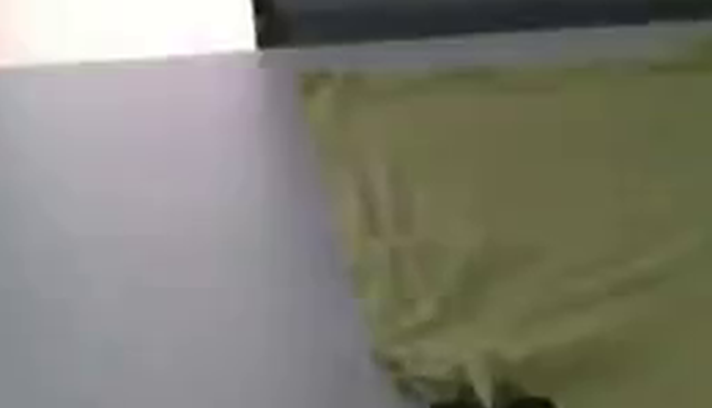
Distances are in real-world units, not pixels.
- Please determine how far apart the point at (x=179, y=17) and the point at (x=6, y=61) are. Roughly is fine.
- The 3D distance between the point at (x=179, y=17) and the point at (x=6, y=61) comes to 343 mm.
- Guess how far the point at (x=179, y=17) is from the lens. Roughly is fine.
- From where the picture was taken, the point at (x=179, y=17) is about 1740 mm away.
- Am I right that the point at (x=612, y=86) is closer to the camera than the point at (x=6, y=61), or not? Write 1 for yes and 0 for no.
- 1
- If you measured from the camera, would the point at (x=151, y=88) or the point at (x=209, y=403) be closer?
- For the point at (x=151, y=88) versus the point at (x=209, y=403), closer to the camera is the point at (x=209, y=403).
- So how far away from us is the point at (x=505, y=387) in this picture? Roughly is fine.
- The range from the camera to the point at (x=505, y=387) is 276 mm.
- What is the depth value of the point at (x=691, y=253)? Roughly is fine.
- The range from the camera to the point at (x=691, y=253) is 348 mm.
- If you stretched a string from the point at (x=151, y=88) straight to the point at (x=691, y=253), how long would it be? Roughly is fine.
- A straight line from the point at (x=151, y=88) to the point at (x=691, y=253) would be 365 mm long.
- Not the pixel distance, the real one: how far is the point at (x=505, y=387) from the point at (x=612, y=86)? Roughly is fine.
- Taking depth into account, the point at (x=505, y=387) and the point at (x=612, y=86) are 314 mm apart.
